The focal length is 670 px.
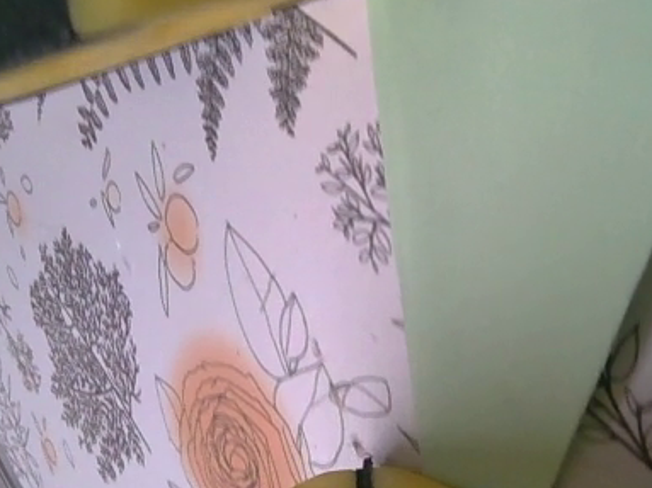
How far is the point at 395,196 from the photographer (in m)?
0.082

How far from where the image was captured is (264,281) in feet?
0.343

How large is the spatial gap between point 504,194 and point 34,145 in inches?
4.95

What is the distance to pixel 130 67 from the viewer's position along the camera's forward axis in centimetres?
12.0

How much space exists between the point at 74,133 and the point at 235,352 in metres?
0.063

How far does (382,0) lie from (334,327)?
44 millimetres

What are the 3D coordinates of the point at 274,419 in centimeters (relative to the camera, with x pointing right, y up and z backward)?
(-0.8, -2.9, -11.0)

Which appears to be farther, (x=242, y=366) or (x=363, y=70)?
(x=242, y=366)

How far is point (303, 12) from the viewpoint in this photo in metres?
0.087

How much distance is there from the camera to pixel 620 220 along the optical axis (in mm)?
62

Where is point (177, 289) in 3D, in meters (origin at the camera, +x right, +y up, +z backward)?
(-0.027, -0.009, -0.124)

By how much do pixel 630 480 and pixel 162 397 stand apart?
0.318ft

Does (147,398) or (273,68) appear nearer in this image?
(273,68)

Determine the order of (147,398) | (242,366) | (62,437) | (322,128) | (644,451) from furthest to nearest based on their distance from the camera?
(62,437) → (147,398) → (242,366) → (322,128) → (644,451)

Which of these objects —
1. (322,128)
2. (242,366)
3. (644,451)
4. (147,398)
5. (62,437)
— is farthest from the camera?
(62,437)

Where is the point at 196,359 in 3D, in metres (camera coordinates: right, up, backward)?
(-0.024, -0.022, -0.125)

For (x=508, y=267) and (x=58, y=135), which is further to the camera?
(x=58, y=135)

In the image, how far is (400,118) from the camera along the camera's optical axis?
79 mm

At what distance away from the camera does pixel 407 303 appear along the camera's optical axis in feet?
0.275

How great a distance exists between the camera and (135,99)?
0.122 m

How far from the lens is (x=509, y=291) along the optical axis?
0.238 feet

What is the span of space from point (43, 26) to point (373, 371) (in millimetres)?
62
